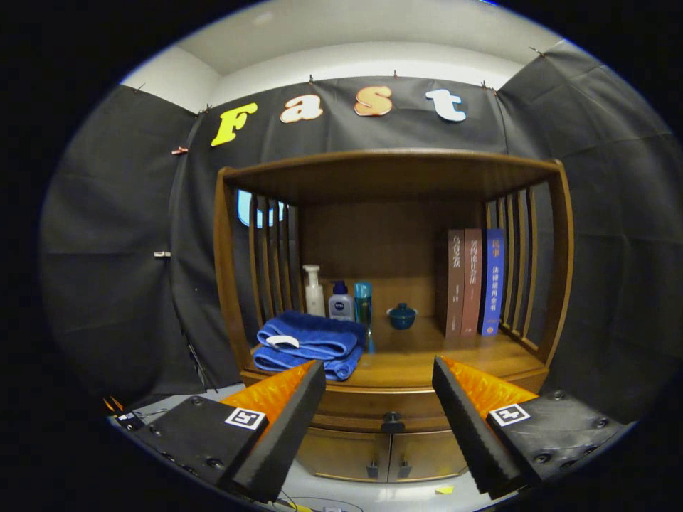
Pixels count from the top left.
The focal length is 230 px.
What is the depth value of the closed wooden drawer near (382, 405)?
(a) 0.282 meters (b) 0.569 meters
a
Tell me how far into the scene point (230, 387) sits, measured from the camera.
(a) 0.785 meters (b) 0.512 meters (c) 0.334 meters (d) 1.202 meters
d
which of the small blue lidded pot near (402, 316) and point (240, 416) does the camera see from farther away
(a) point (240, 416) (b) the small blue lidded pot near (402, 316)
b
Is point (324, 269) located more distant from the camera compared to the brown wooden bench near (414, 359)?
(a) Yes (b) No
a
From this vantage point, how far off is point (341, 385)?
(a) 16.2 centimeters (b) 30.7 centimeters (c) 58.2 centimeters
b
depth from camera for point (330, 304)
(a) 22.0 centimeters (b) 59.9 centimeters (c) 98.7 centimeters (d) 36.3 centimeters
b
